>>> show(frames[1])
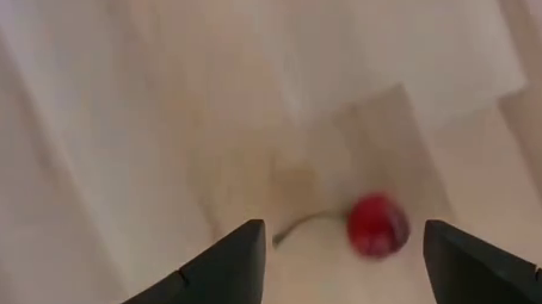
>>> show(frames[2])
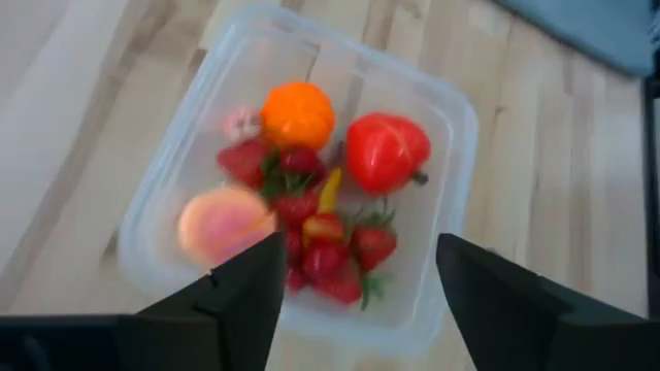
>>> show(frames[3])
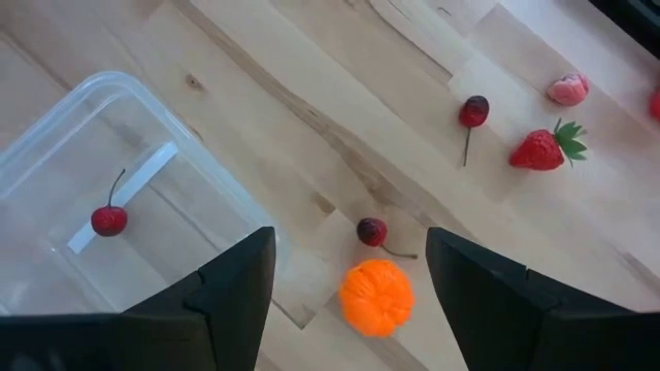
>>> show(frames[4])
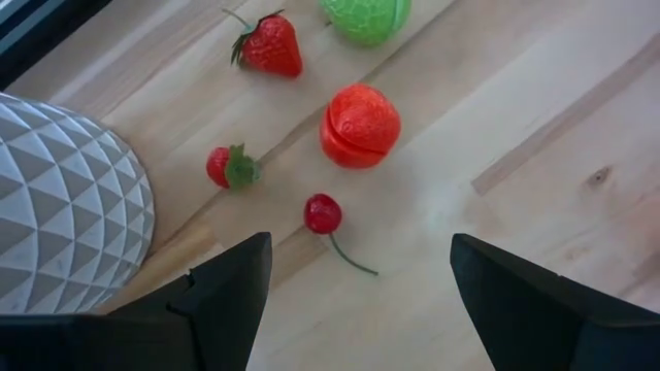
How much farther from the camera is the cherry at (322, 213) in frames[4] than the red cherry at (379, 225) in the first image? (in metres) 0.057 m.
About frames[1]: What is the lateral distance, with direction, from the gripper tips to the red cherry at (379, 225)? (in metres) 0.010 m to the right.
